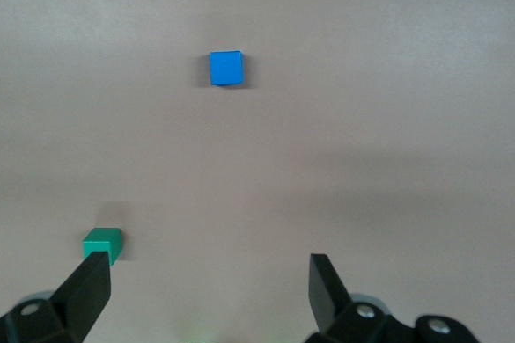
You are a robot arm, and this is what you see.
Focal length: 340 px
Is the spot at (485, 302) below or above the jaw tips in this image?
below
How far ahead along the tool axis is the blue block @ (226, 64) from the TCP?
14.7 inches
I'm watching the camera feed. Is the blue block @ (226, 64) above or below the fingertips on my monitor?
above
